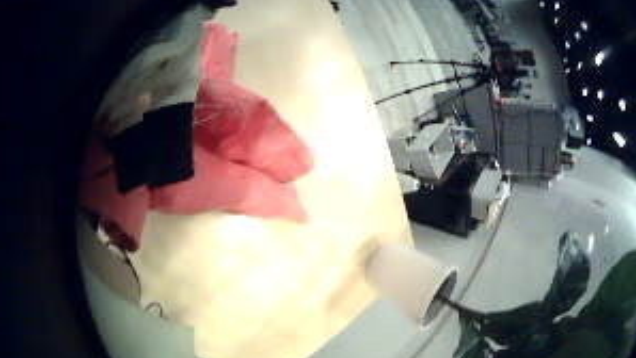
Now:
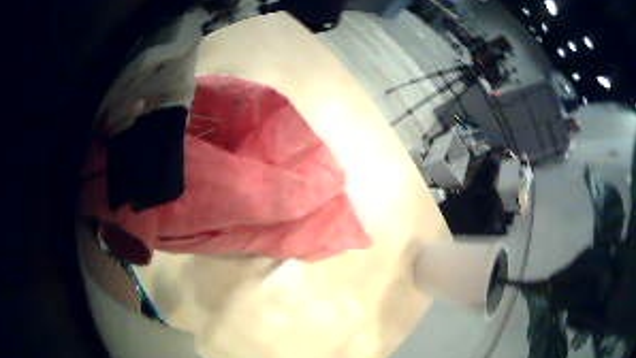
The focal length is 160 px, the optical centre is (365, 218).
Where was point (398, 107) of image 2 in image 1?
[397, 83]
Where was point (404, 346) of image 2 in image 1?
[350, 321]
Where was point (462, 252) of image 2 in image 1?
[413, 265]
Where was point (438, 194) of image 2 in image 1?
[412, 184]
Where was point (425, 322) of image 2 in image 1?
[372, 303]
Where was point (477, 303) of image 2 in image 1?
[414, 316]
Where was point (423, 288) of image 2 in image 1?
[371, 285]
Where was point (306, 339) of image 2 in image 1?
[255, 322]
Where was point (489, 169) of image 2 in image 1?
[469, 172]
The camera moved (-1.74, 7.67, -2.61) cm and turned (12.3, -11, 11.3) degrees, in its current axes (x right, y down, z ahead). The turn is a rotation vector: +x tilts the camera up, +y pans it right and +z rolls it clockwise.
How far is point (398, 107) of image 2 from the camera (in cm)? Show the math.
In image 1: (397, 83)
Lens distortion: too large to triangulate
Depth by eye ≈ 145.9 cm
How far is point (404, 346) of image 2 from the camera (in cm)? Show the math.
In image 1: (350, 321)
Lens distortion: too large to triangulate
Depth by eye ≈ 77.2 cm
